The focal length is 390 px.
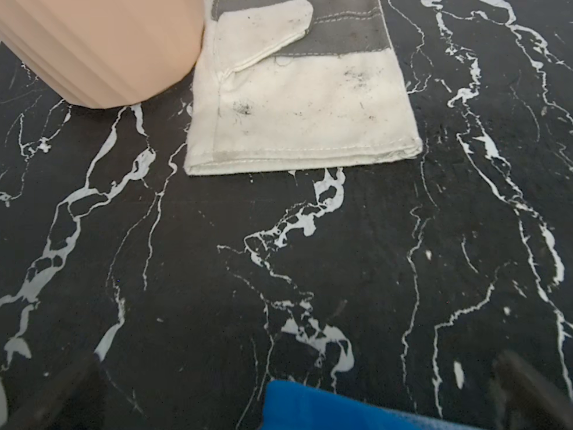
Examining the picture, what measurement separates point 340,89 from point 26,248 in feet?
0.61

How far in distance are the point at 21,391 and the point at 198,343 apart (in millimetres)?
70

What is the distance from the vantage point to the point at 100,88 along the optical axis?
0.22 metres

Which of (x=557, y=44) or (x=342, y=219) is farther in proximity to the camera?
(x=557, y=44)

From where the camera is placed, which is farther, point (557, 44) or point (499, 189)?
point (557, 44)

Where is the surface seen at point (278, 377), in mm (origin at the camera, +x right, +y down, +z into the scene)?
(-3, 57, 162)

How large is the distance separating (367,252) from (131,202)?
12.2cm

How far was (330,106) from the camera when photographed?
0.23 meters

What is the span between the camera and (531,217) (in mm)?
184

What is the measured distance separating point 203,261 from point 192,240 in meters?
0.01

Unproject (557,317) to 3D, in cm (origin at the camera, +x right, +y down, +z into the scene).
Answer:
(11.0, 3.8, 16.3)

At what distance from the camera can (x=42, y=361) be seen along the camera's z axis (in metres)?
0.17

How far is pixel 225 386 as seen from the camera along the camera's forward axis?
0.16m

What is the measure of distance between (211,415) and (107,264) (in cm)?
8.1

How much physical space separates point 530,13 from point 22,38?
32.2cm

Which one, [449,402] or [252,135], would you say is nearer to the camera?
[449,402]

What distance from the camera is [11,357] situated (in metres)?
0.17

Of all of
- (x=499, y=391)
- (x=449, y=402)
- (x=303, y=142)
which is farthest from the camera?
(x=303, y=142)

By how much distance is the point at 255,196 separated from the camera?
0.665 ft

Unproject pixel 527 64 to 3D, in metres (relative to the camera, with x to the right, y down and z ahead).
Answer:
(0.155, -0.090, 0.234)

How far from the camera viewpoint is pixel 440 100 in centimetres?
22.6

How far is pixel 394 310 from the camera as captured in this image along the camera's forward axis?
0.556ft

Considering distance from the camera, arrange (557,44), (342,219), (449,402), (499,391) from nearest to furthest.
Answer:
(499,391) → (449,402) → (342,219) → (557,44)
